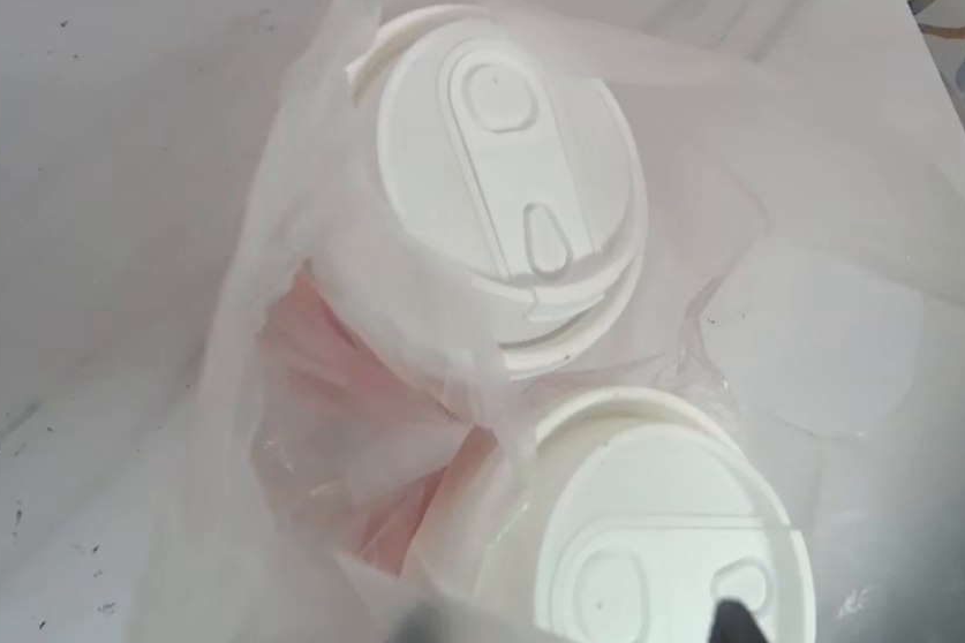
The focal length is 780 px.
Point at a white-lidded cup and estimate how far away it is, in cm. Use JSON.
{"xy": [511, 173], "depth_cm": 17.7}
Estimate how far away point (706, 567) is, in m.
0.163
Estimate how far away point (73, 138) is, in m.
0.299
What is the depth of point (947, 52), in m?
0.701
